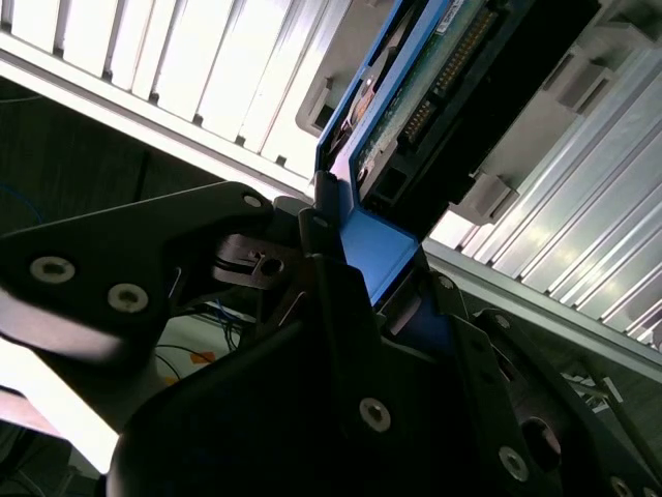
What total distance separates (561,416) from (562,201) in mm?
348

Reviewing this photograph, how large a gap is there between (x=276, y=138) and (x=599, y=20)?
269mm

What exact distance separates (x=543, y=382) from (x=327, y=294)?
61 mm

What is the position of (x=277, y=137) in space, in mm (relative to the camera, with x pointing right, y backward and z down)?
(-46, -364, -97)

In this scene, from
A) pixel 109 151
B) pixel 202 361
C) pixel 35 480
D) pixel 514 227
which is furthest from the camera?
pixel 35 480

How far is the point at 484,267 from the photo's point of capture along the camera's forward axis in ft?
1.404

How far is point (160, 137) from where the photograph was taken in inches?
14.31

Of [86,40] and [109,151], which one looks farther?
[109,151]

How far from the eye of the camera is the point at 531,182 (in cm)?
37.8

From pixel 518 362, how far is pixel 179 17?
1.116 feet

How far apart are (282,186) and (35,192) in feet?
4.317

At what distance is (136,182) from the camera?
50.66 inches

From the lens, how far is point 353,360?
0.242ft

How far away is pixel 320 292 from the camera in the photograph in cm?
8.7

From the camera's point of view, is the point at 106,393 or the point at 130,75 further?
the point at 130,75

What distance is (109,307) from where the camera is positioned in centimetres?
6.6

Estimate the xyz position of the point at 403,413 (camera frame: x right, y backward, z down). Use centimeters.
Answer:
(1.3, -7.1, 2.9)

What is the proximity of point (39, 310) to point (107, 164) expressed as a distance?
4.551 ft

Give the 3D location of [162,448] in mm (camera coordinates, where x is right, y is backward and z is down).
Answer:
(-22, -54, 27)

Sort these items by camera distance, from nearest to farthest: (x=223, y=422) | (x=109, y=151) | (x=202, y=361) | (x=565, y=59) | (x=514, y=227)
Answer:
(x=223, y=422), (x=565, y=59), (x=514, y=227), (x=109, y=151), (x=202, y=361)

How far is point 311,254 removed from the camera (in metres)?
0.101

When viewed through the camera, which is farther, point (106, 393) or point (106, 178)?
point (106, 178)

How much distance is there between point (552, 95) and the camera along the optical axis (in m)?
0.333
